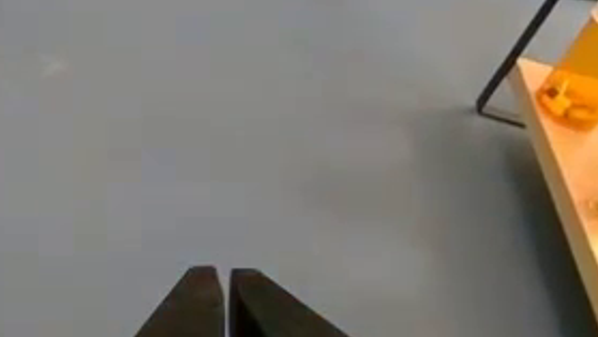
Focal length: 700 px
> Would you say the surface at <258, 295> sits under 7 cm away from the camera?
no
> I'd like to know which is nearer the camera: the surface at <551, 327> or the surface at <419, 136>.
surface at <551, 327>
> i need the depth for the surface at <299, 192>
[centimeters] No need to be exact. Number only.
38
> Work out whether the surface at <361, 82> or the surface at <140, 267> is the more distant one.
surface at <361, 82>
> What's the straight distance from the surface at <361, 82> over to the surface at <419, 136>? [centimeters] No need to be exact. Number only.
5
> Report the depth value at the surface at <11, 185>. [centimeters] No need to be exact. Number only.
31
